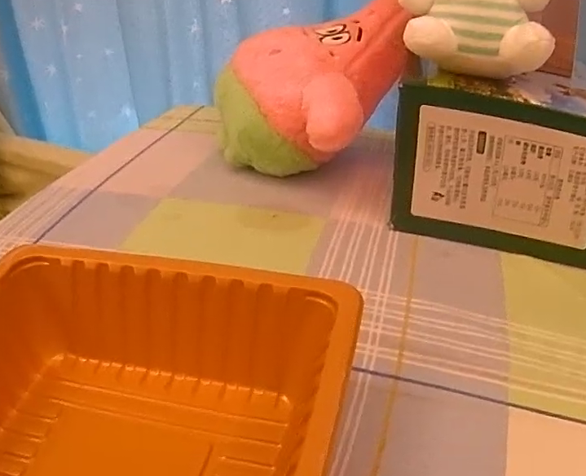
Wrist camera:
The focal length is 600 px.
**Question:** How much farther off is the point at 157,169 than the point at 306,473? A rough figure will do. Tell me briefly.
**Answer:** The point at 157,169 is farther by 39 centimeters.

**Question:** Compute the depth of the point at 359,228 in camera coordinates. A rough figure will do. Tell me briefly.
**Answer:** 51 centimeters from the camera.

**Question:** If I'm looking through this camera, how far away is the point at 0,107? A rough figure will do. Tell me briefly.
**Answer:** Maybe 135 centimeters.

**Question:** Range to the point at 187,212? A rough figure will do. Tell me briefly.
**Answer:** Roughly 53 centimeters from the viewpoint.

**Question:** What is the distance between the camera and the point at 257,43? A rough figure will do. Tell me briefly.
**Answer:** About 58 centimeters.

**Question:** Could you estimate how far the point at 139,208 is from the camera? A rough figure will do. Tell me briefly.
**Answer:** Around 53 centimeters.

